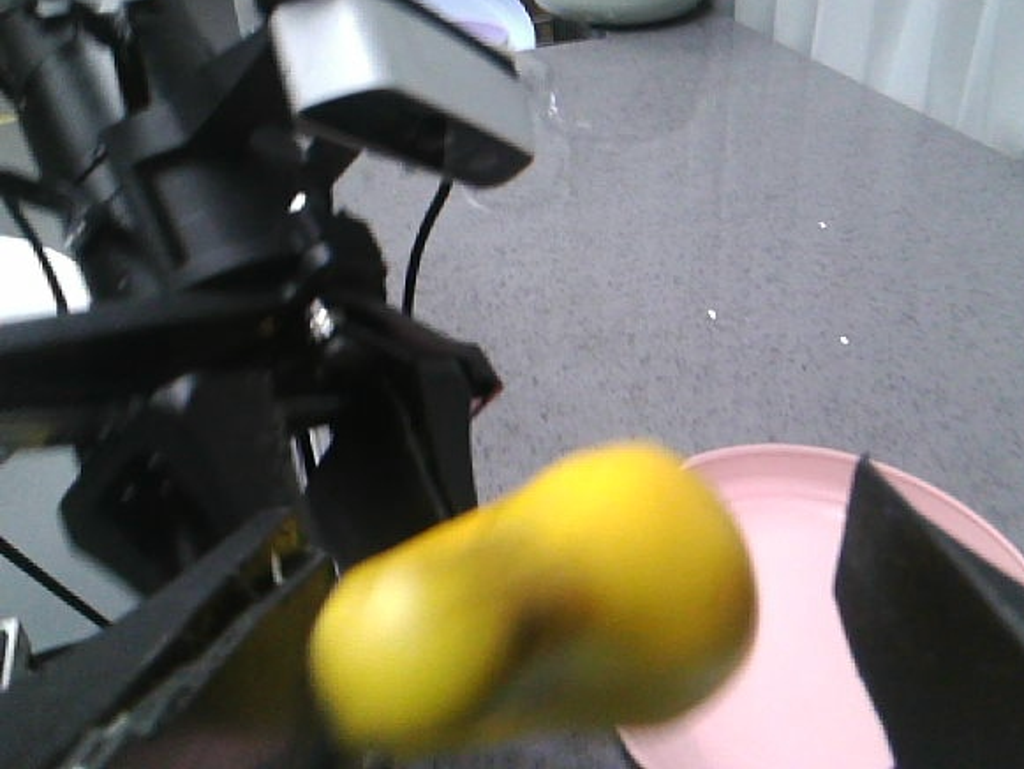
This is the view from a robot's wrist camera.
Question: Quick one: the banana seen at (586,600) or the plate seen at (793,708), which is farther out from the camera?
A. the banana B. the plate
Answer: B

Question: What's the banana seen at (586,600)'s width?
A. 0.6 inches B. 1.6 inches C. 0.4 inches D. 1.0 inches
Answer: D

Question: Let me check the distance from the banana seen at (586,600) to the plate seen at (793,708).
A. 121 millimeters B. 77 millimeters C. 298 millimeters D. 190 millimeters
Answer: C

